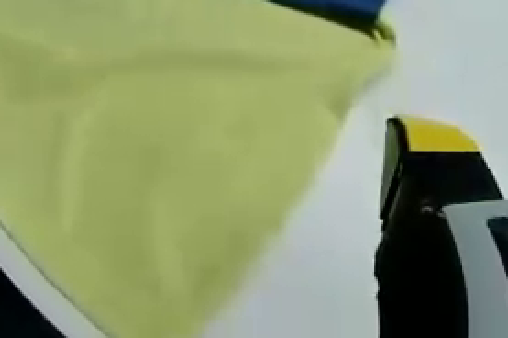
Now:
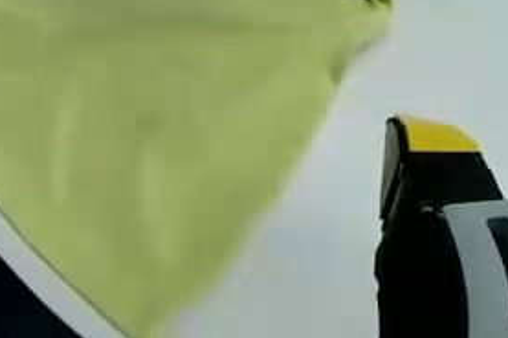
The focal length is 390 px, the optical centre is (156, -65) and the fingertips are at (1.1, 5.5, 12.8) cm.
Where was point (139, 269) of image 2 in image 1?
[148, 297]
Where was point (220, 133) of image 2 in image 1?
[227, 165]
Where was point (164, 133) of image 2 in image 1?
[171, 163]
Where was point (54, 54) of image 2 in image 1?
[62, 83]
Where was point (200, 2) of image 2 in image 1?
[206, 35]
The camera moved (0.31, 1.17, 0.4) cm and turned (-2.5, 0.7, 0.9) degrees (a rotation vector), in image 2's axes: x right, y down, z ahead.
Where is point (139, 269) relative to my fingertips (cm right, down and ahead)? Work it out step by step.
Same point in image 1: (148, 297)
Lens distortion: noticeable, but triangulation still works here
Corrected for the turn = (148, 297) rotated by (2.5, -0.7, -0.9) degrees = (149, 267)
Parallax in x = 149 - 139 = 10 px
Pixels from centre = 149 - 156 = -7 px
Depth = (focal length · move right - pixels from centre · move ahead) / parallax = (390 · 0.31 - (-7) · 0.4) / 10 = (120.9 - (-2.8)) / 10 = 123.7 / 10 = 12.4 cm
Right of the camera ≈ -0.7 cm
Down from the camera ≈ 14.6 cm
From the fingertips = (right, down, depth) - fingertips = (-0.7, 14.6, 12.4) - (1.1, 5.5, 12.8) = (-1.8, 9.1, -0.4) cm
Would the fingertips close on that exact spot? no
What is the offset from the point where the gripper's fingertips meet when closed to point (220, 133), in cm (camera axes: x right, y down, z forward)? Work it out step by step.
Same point in image 1: (227, 165)
Lens distortion: too large to triangulate
Estimated depth ≈ 17.8 cm
Right of the camera ≈ 3.3 cm
Down from the camera ≈ 10.0 cm
From the fingertips = (right, down, depth) - fingertips = (3.3, 10.0, 17.8) - (1.1, 5.5, 12.8) = (2.2, 4.5, 5.0) cm
Would the fingertips close on that exact spot? no
